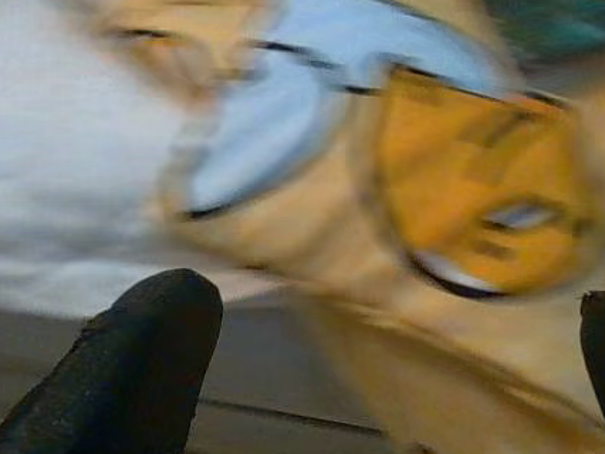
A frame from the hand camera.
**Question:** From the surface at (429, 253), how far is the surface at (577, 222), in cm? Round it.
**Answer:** around 7 cm

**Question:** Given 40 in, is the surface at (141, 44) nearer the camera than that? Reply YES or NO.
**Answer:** YES

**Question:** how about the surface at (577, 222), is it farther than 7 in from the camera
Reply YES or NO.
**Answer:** YES

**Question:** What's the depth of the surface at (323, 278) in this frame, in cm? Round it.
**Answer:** around 31 cm

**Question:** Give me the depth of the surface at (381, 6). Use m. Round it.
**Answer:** around 0.37 m

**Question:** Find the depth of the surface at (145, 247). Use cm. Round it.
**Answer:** around 47 cm

